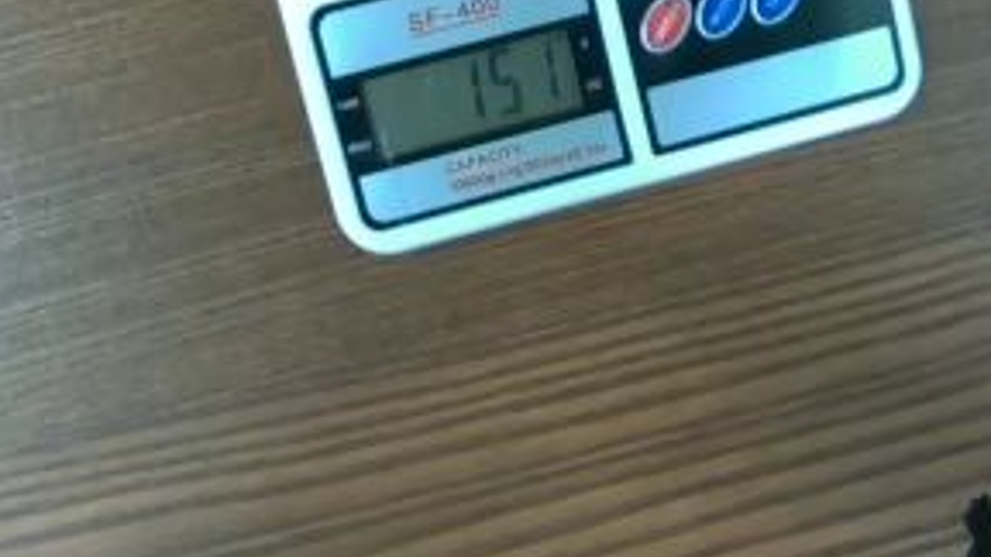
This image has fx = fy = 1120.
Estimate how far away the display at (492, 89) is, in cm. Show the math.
Actual size ≈ 5.0 cm
Edges: (373, 121), (573, 68)
Apparent size = √((573 - 373)² + (121 - 68)²) = 207 px
Distance from the camera = focal length · actual size / apparent size = 1120 · 5.0 / 207 = 27.1 cm
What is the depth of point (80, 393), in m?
0.280
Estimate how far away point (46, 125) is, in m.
0.280
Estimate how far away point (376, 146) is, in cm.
26.9
